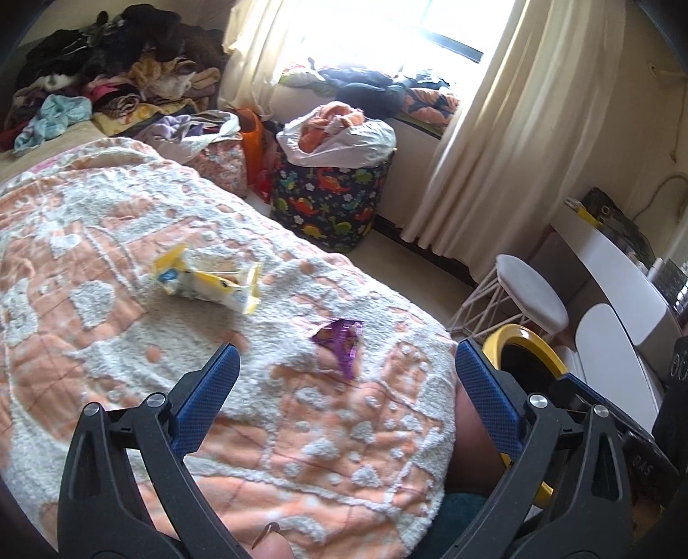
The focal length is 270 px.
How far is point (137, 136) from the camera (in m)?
0.88
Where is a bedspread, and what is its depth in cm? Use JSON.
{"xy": [340, 461], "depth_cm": 15.7}
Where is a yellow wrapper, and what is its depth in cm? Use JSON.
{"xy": [182, 272], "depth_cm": 20.0}
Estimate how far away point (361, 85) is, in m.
1.11
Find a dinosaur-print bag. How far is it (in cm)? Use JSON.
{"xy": [328, 206], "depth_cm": 107.5}
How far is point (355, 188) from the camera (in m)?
1.03
